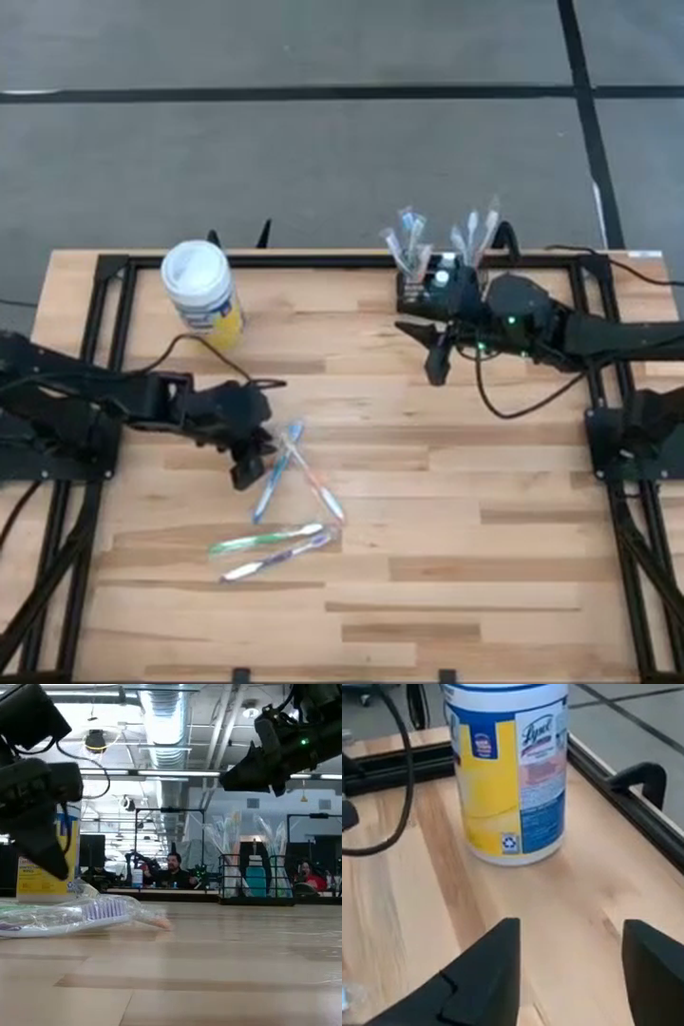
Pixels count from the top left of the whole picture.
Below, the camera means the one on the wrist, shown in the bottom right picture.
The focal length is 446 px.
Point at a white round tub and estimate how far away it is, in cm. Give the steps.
Position in the image: (505, 740)
Edge pixels: (452, 743), (566, 738)
Size in pixels = √((566 - 452)² + (743 - 738)²) = 114 px
Actual size ≈ 10.0 cm
Depth = focal length × actual size / size in pixels = 446 × 10.0 / 114 = 39.1 cm
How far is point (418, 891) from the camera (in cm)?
42.6
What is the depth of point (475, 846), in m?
0.450
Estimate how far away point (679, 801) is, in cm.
212.3
